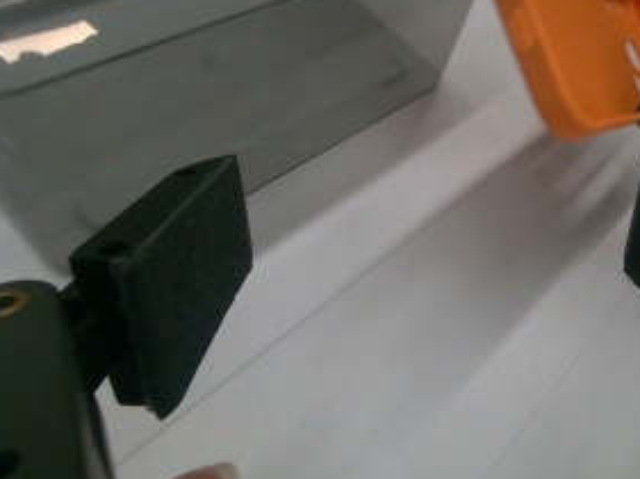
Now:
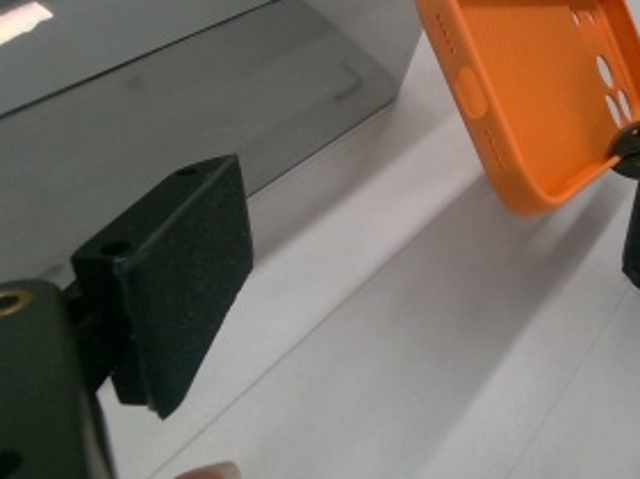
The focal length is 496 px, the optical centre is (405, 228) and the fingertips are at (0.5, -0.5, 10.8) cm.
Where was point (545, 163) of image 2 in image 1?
[584, 100]
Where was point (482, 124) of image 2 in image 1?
[530, 53]
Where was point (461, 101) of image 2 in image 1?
[513, 35]
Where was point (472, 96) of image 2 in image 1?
[522, 31]
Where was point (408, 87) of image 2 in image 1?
[449, 76]
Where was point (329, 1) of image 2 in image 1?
[378, 0]
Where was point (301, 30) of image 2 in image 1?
[353, 25]
